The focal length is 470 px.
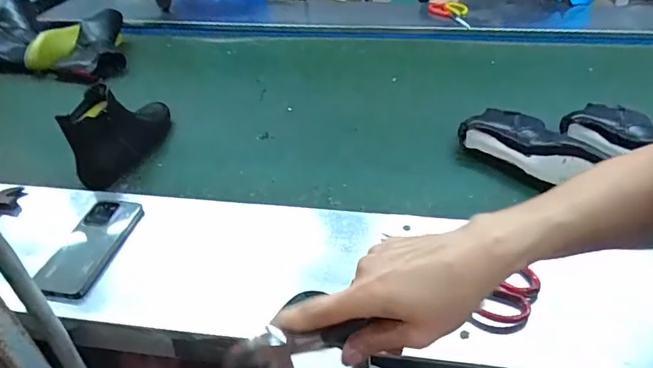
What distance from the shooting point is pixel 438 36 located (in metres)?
1.247

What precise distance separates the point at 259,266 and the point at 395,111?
0.623 meters

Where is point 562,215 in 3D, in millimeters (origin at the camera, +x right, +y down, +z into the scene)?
(155, 21, 306)

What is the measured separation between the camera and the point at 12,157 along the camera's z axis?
49.76 inches

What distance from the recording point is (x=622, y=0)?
1624 mm

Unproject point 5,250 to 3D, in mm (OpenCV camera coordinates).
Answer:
(-249, 52, 361)

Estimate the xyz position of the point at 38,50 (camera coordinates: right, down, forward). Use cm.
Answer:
(-71.4, -33.0, 115.4)

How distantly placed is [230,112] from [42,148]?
0.628 metres

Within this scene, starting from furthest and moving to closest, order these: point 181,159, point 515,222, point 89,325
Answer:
point 181,159
point 89,325
point 515,222

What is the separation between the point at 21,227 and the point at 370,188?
1.767ft

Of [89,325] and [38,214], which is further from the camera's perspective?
[38,214]

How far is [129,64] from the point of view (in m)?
1.196

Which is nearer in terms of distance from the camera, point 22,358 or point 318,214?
point 22,358

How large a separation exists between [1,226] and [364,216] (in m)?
0.537

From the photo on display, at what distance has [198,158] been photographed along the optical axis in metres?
0.879

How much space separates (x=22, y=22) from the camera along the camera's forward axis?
4.174ft

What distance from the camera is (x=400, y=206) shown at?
0.756 meters

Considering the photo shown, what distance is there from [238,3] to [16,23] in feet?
1.969

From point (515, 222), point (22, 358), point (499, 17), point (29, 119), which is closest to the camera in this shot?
point (515, 222)

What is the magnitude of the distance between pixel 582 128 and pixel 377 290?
68.0cm

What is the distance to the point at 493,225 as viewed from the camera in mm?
306

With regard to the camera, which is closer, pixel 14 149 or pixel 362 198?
pixel 362 198

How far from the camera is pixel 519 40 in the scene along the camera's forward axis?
4.048 feet
